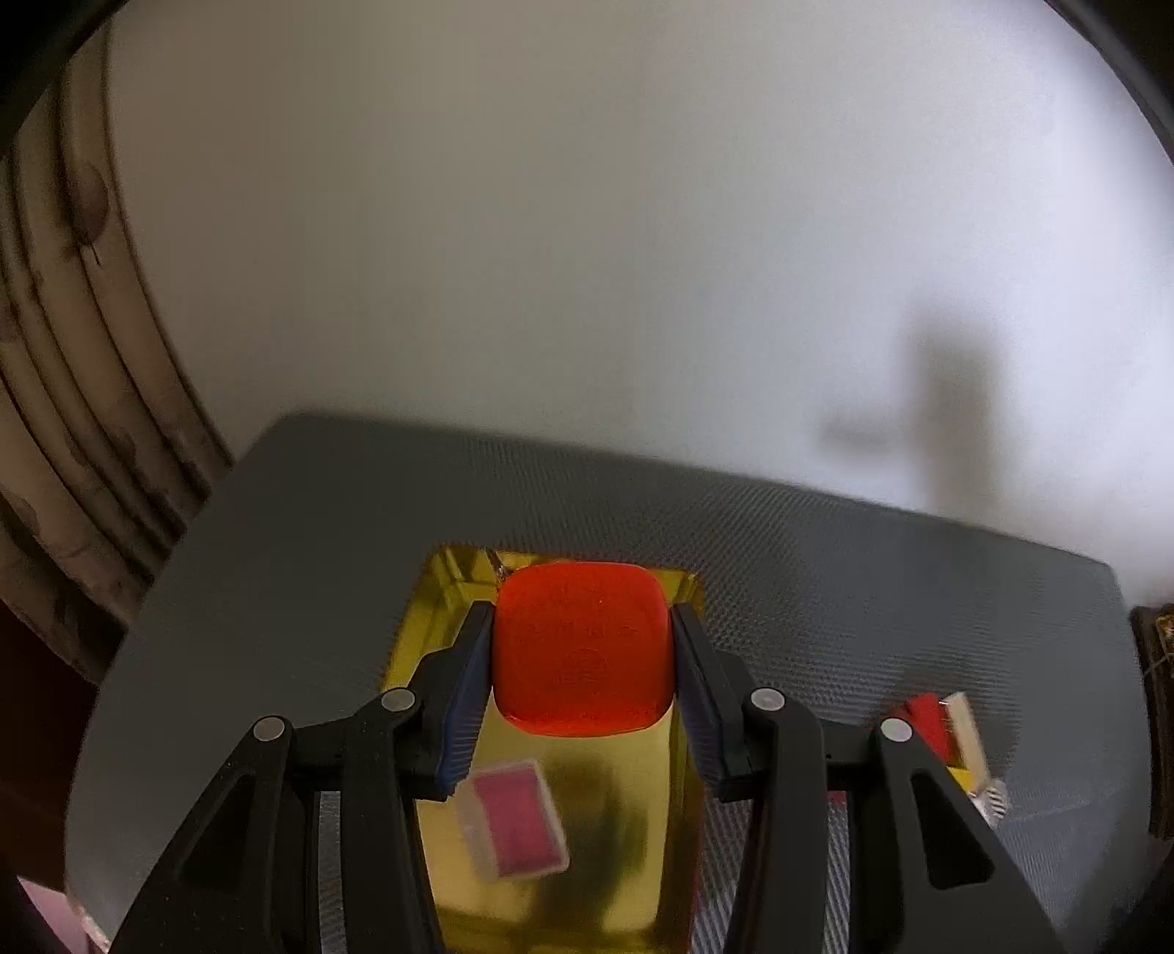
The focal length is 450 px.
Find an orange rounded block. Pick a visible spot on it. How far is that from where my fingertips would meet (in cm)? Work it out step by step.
Where the fingertips would meet: pixel (585, 613), depth ≈ 13.1 cm
Orange rounded block: pixel (580, 634), depth ≈ 10.3 cm
Ahead = object depth − fingertip depth = 10.3 − 13.1 = -2.8 cm
Right of the fingertips ≈ -0.1 cm
Down from the fingertips ≈ -0.2 cm
Straight-line distance = √(ahead² + right² + down²) = √((-2.8)² + (-0.1)² + (-0.2)²) = 2.8 cm
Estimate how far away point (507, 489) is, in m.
0.413
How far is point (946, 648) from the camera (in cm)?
31.3
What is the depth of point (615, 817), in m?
0.232
